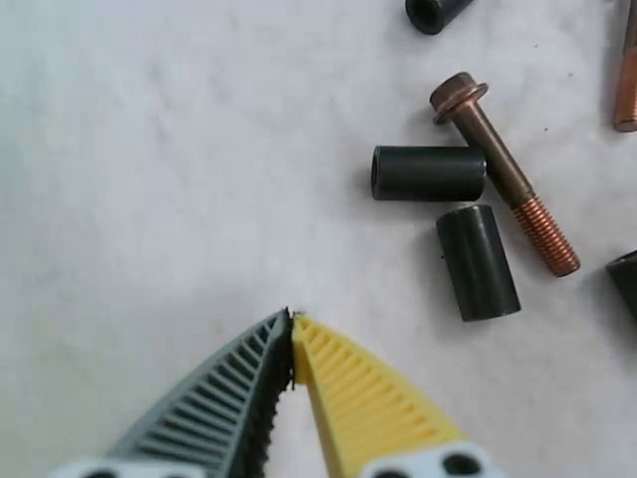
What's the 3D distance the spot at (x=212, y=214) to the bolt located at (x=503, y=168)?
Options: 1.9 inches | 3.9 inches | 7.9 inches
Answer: 3.9 inches
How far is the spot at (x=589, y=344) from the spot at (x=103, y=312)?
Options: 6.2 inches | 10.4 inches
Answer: 6.2 inches
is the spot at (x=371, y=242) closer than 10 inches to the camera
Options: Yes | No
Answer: Yes
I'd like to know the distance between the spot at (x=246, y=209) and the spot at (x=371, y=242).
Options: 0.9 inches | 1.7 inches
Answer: 1.7 inches
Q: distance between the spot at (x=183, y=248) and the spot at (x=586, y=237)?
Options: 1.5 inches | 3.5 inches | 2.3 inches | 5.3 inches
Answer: 5.3 inches
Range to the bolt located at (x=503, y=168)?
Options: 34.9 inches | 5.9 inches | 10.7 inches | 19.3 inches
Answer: 5.9 inches
